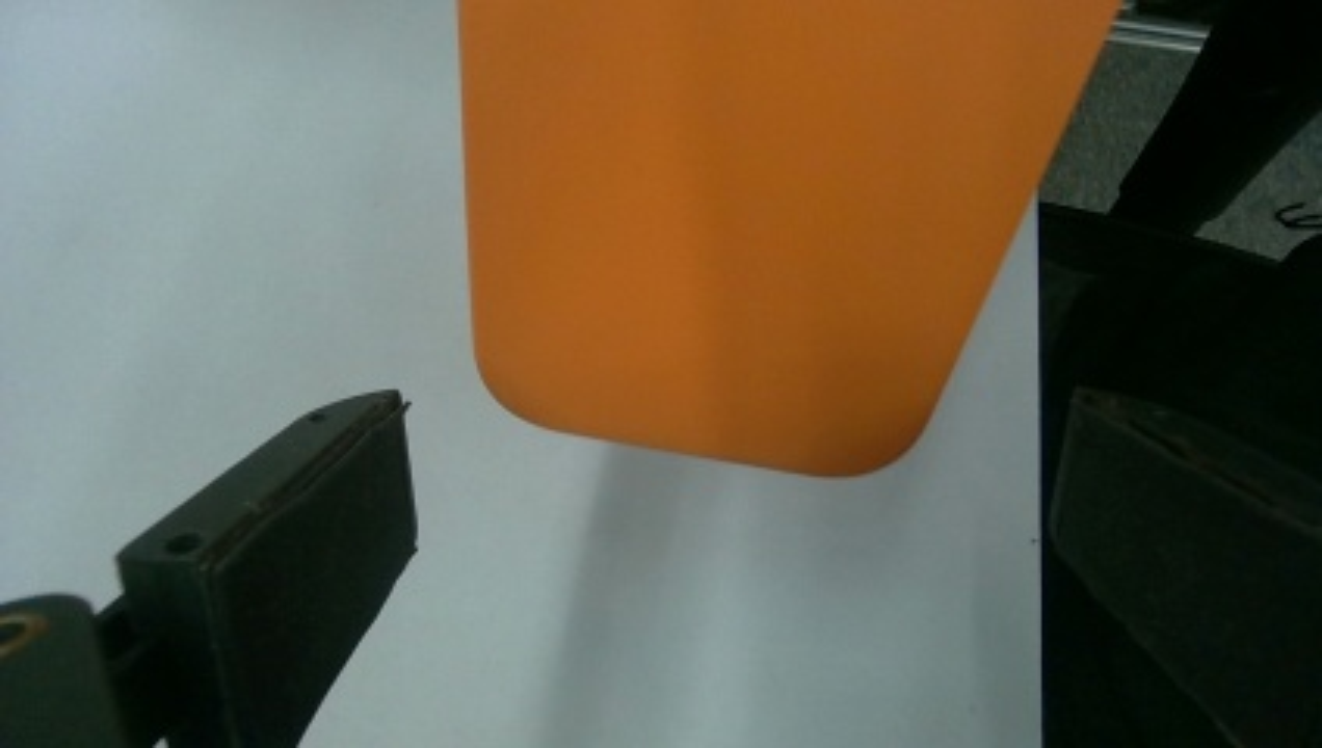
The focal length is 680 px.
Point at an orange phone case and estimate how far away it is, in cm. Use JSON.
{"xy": [759, 163], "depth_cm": 8.5}
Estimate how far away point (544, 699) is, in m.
0.156
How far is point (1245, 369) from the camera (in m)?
0.228
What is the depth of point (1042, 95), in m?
0.077
